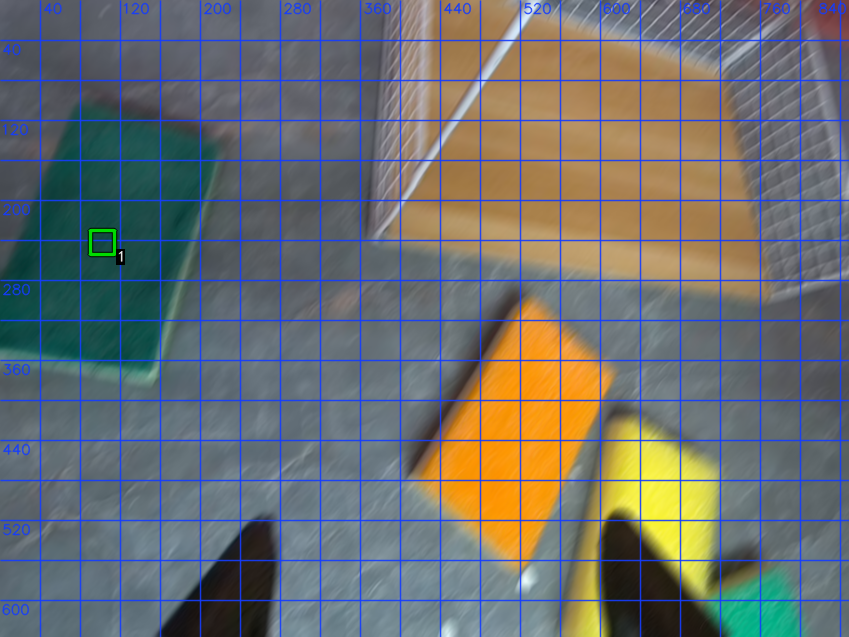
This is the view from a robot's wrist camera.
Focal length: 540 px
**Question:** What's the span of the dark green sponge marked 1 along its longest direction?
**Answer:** End to end, the dark green sponge marked 1 spans about 116 millimetres.

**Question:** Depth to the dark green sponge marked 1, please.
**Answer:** In camera coordinates, the dark green sponge marked 1 has a depth of 247 millimetres.

